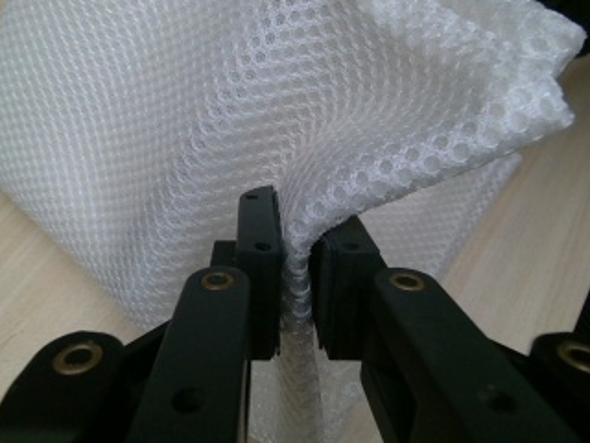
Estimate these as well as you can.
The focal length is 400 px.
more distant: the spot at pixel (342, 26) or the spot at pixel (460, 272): spot at pixel (460, 272)
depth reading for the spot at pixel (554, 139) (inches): 8.1
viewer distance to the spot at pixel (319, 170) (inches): 3.8
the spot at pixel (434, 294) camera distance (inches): 2.9
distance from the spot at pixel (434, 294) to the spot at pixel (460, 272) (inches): 4.4
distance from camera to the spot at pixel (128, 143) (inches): 5.3
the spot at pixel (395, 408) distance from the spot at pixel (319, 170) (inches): 2.1
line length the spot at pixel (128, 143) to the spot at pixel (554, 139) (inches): 7.8
